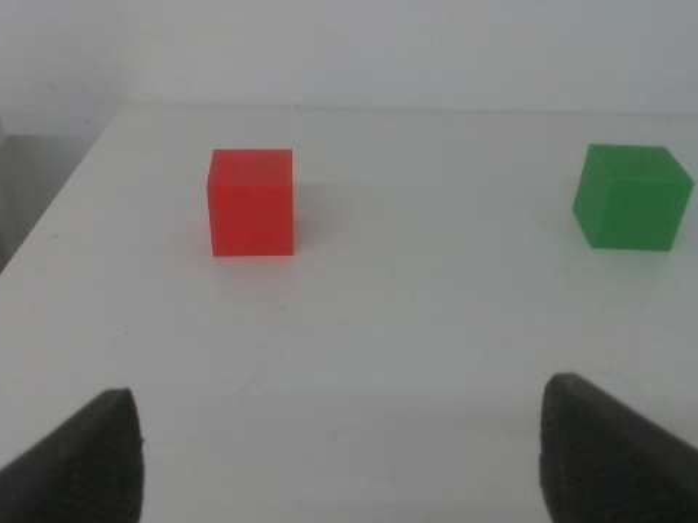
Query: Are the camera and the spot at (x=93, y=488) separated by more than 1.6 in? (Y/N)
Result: Y
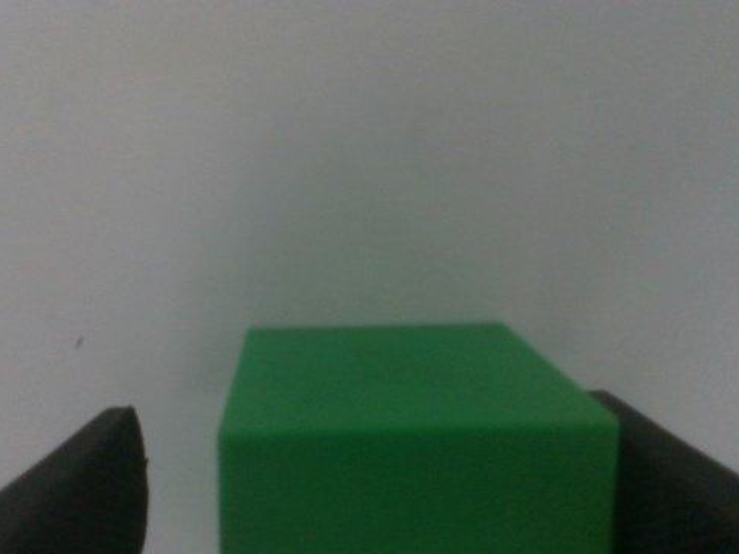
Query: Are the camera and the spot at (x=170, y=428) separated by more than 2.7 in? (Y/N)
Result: Y
